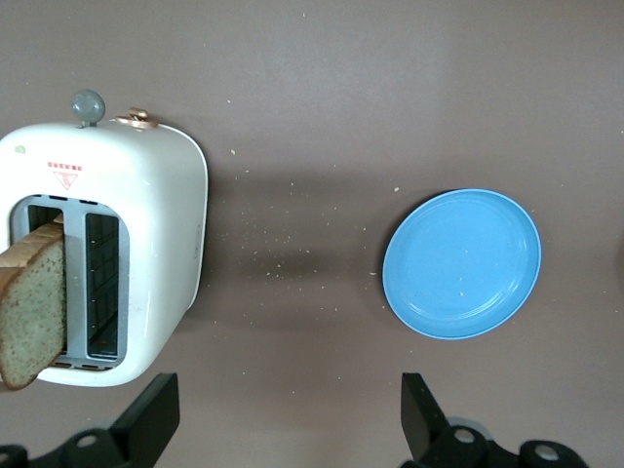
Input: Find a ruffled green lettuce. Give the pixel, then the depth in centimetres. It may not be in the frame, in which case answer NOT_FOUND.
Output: NOT_FOUND
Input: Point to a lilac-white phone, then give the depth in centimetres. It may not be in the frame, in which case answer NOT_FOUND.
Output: NOT_FOUND
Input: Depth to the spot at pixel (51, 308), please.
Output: 29.3 cm
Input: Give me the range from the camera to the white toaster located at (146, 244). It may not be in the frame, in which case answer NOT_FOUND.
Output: 29.3 cm
